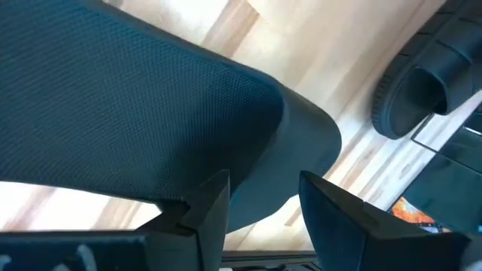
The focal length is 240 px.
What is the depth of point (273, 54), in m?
0.191
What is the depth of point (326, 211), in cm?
7.7
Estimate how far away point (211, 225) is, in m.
0.069
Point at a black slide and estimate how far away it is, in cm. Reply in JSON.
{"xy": [439, 42], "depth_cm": 23.9}
